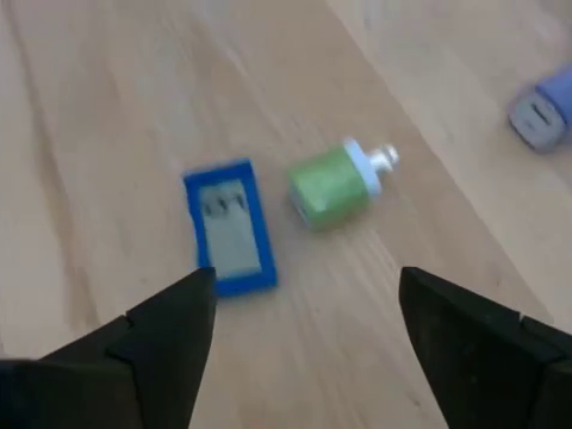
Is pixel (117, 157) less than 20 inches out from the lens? Yes
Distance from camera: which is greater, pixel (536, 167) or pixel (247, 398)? Pixel (536, 167)
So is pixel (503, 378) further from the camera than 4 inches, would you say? No
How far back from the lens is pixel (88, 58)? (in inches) Approx. 9.4 inches
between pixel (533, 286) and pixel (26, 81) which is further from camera Pixel (26, 81)
